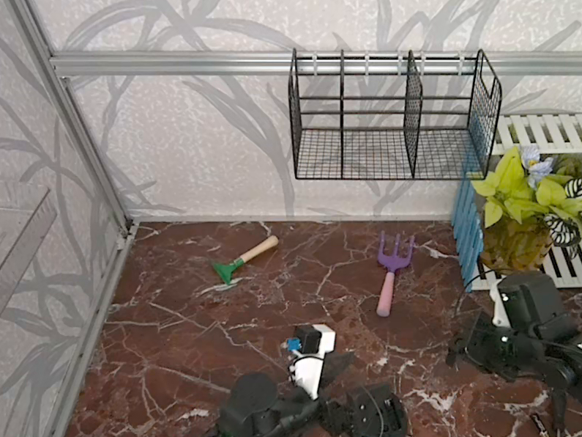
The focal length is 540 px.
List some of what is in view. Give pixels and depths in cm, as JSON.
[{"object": "teal alarm clock", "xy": [375, 429], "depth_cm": 87.4}, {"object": "purple pink garden fork", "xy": [391, 262], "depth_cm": 115.5}, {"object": "glass vase with plants", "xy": [531, 200], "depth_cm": 93.9}, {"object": "green rake wooden handle", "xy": [228, 270], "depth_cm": 114.3}, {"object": "blue white slatted crate shelf", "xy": [574, 133], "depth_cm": 99.0}]
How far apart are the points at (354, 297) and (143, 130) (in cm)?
54.3
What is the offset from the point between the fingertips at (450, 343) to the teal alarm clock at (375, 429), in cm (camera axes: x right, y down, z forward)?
-11.4, 14.5, 4.0
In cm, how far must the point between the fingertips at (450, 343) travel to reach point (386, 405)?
16.0
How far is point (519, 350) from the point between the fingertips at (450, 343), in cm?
16.8
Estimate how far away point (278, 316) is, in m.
1.069
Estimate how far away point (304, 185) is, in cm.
120.9
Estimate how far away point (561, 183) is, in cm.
91.1
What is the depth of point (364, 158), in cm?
105.6
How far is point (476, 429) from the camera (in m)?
0.919
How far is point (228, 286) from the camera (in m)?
1.117
